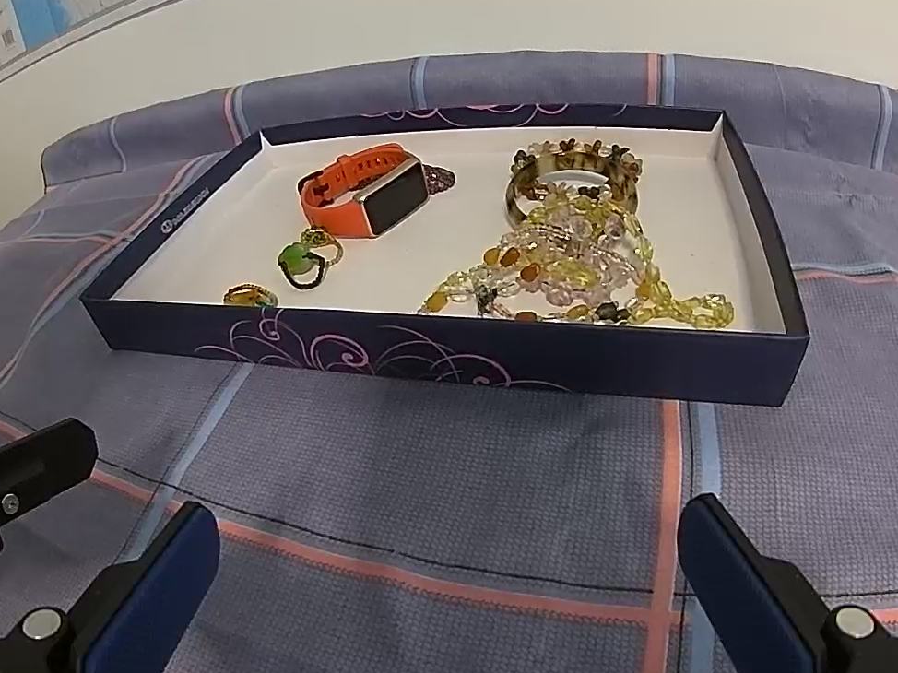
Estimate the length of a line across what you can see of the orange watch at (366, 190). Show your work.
Real size ~ 6.2 cm
Opposite edges: (310, 223), (419, 161)
Size in the image = sqrt((419 - 310)**2 + (223 - 161)**2) = 125 px
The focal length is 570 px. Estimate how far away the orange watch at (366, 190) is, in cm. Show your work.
Distance from the camera = focal length * real size / size in the image = 570 * 6.2 / 125 = 28.3 cm
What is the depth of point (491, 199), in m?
0.281
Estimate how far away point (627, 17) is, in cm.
31.9
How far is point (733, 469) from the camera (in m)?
0.150
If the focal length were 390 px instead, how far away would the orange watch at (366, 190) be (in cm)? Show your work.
Distance from the camera = focal length * real size / size in the image = 390 * 6.2 / 125 = 19.3 cm
